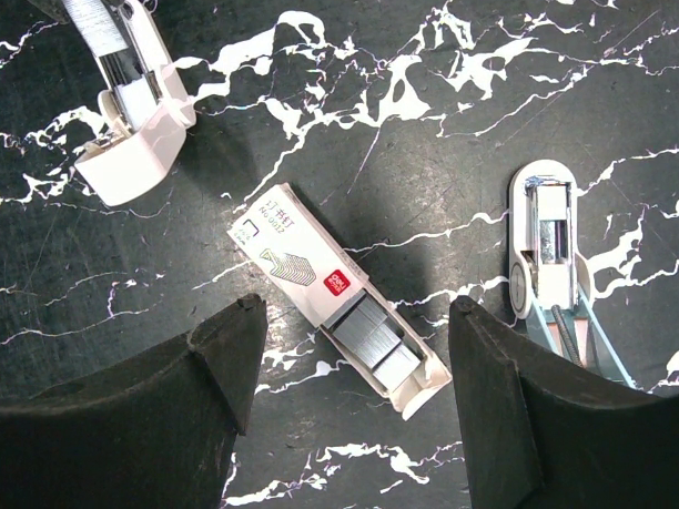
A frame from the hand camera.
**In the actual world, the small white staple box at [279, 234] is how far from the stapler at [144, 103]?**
7.3 cm or so.

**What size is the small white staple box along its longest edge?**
11.0 cm, roughly.

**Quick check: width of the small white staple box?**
Somewhere near 2.9 cm.

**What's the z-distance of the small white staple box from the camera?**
About 19.1 cm from the camera.

